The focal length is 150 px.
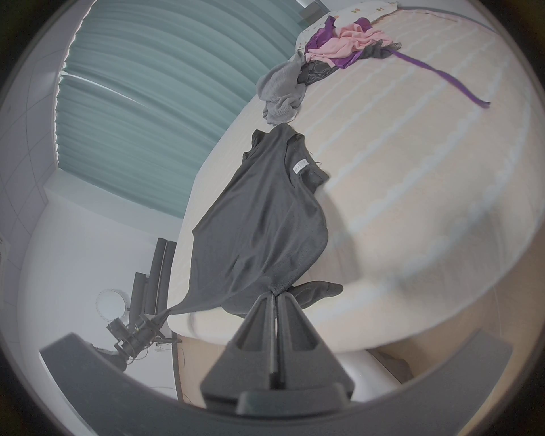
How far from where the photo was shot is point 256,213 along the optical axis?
11.84 inches

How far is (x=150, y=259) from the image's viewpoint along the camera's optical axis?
1808mm

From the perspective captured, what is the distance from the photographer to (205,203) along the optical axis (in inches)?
27.37

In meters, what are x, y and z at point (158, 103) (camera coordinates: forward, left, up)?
(1.041, 1.180, 1.183)

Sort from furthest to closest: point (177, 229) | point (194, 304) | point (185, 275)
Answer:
1. point (177, 229)
2. point (185, 275)
3. point (194, 304)

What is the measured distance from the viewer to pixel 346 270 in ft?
0.498

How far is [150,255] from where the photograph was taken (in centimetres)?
183.4

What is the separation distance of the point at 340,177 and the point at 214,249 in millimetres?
384

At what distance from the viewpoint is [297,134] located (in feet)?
0.984

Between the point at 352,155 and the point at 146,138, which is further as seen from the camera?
the point at 146,138

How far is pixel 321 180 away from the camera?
218 millimetres

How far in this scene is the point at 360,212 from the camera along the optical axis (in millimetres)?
163

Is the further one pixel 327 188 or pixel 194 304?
pixel 194 304

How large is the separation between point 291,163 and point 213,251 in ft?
1.095

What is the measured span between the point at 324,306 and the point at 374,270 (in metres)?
0.071

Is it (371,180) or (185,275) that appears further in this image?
(185,275)

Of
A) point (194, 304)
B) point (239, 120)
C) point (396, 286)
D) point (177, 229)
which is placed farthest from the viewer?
point (177, 229)

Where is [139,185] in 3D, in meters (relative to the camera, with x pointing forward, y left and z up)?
(1.731, 2.020, 0.488)

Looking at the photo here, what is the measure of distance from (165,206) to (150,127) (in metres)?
1.401

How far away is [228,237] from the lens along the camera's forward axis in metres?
0.374

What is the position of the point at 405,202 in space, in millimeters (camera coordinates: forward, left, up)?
(127, -145, 17)

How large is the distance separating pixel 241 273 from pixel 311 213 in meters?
0.176

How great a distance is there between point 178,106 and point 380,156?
72.15 inches
